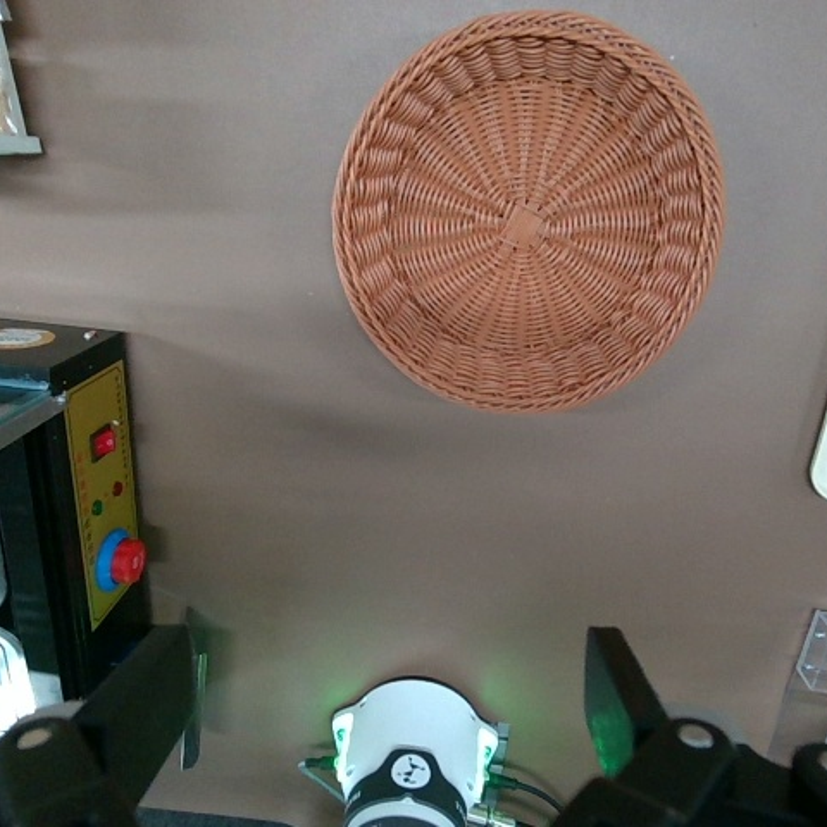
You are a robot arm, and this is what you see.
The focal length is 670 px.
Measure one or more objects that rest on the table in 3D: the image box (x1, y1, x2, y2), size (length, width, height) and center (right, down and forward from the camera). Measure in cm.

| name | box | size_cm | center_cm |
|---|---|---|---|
| round wicker basket | [333, 12, 722, 412] | [28.4, 28.0, 5.9] | [8.7, -14.7, 52.8] |

